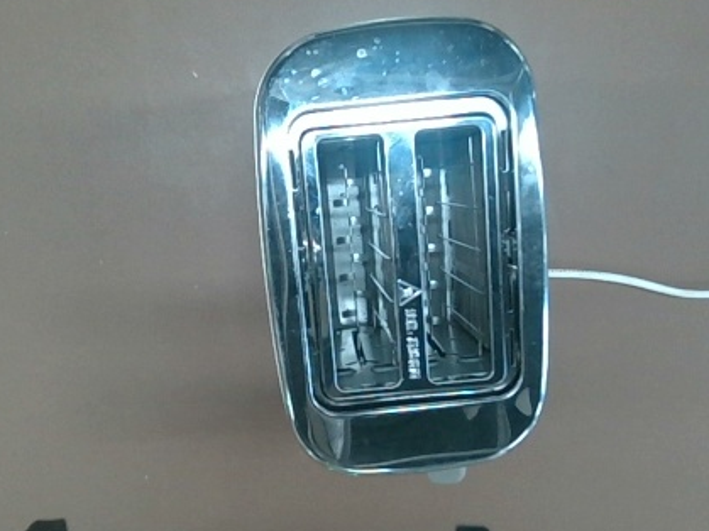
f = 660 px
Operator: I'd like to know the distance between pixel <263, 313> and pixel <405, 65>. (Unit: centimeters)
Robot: Estimated: 26.2 centimeters.
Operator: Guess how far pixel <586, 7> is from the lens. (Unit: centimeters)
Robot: 53.3 centimeters.
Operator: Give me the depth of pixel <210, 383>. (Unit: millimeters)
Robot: Roughly 545 millimeters.
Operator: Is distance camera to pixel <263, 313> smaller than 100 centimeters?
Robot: yep
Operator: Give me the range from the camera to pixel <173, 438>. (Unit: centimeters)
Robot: The camera is 54.8 centimeters from pixel <173, 438>.
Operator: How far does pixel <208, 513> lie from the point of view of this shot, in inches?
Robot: Estimated at 22.0 inches.
